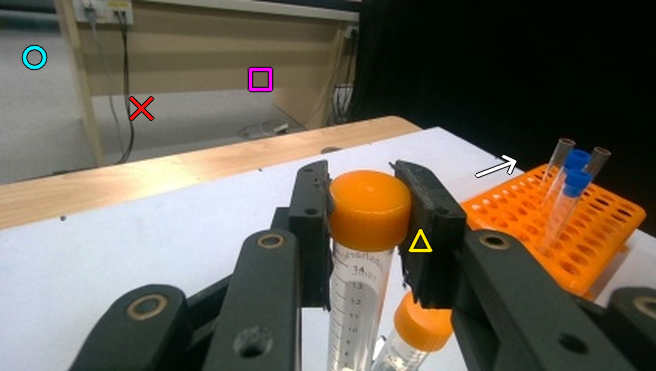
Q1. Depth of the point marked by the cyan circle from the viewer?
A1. roughly 2.41 m

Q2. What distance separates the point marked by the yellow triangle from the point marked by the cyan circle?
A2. roughly 3.30 m

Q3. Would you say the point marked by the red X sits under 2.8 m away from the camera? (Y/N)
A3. Y

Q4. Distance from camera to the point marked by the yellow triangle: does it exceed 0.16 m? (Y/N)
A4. N

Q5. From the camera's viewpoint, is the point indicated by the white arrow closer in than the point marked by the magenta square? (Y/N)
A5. Y

